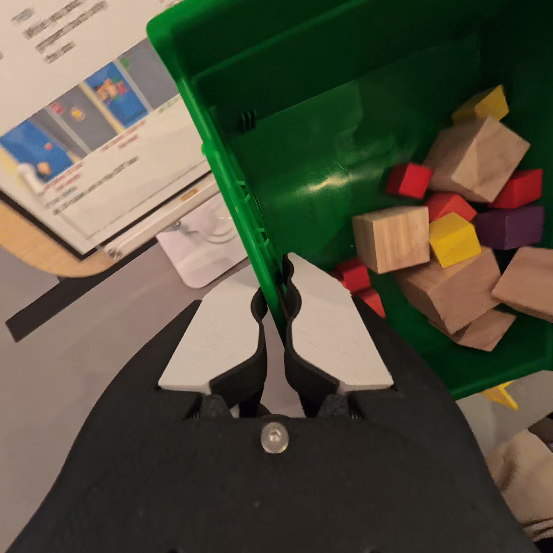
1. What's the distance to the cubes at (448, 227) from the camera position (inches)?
6.4 in
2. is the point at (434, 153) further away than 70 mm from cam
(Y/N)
Y
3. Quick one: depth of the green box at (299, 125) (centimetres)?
16.3 cm
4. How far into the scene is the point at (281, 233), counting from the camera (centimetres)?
18.6 cm
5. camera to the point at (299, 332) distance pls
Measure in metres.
0.079 m
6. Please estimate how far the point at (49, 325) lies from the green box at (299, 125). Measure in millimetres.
547 mm
